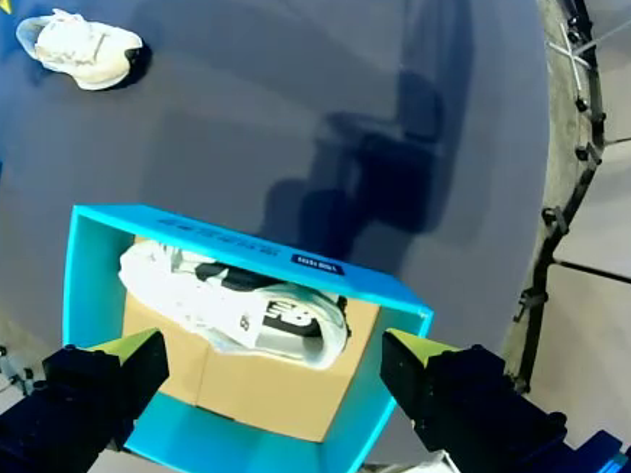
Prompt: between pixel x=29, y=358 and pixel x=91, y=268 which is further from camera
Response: pixel x=29, y=358

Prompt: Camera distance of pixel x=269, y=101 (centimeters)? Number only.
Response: 37.5

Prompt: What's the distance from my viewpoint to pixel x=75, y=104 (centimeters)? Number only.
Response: 36.4

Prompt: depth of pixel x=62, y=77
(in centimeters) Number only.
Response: 35.7

